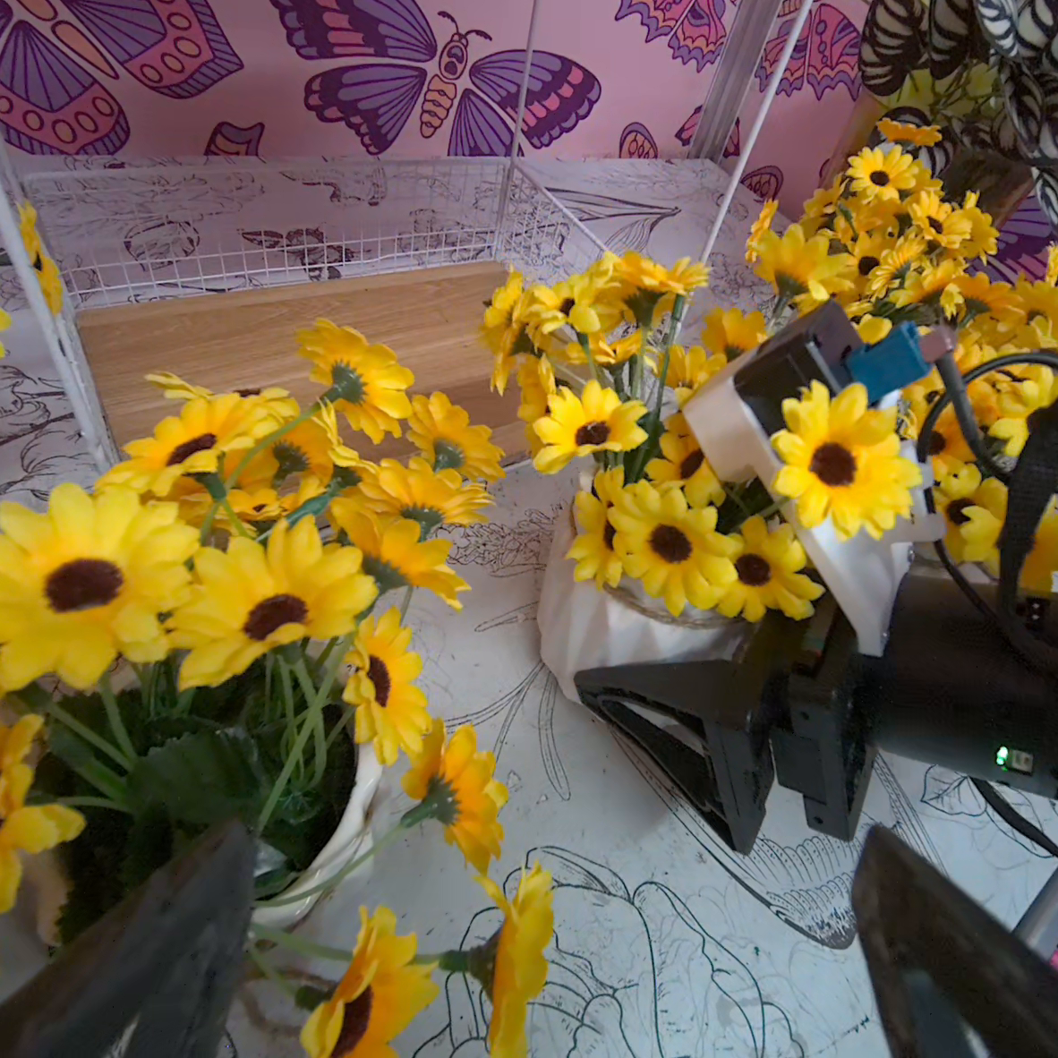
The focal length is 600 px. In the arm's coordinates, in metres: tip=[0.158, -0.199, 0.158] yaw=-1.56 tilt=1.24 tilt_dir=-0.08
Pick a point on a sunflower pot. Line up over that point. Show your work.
Sunflower pot: pixel (606, 633)
Where the gripper would land: (507, 921)
Error right in the image ~ 0.036 m
Error up in the image ~ 0.091 m
Image right, in the arm's axes = (cos(yaw), sin(yaw)) = (cos(-1.56), sin(-1.56)) = (0.011, -1.000)
Image up, in the arm's axes = (-sin(yaw), cos(yaw)) = (1.000, 0.011)
Move = error right * image right + error up * image up = 0.036 * (0.011, -1.000) + 0.091 * (1.000, 0.011) = (0.091, -0.035) m
Target = tip + move = (0.158, -0.199) + (0.091, -0.035) = (0.249, -0.234) m
Length of the move = sqrt(0.091**2 + (-0.035)**2) = 0.097 m
Lined up before the move (within 0.02 m)? 0.097 >= 0.02, so no
